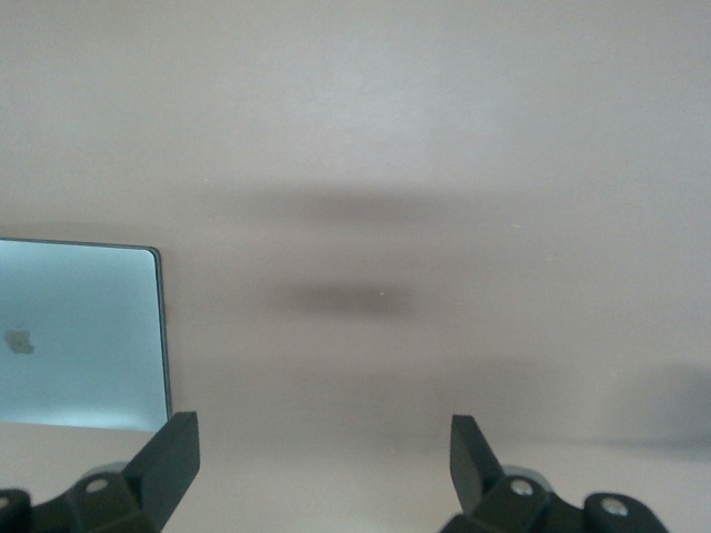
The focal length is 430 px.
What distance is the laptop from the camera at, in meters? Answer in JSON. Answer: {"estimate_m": 0.459}
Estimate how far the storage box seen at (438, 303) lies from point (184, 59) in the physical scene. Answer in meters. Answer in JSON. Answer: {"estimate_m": null}
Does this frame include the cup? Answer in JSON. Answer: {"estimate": false}
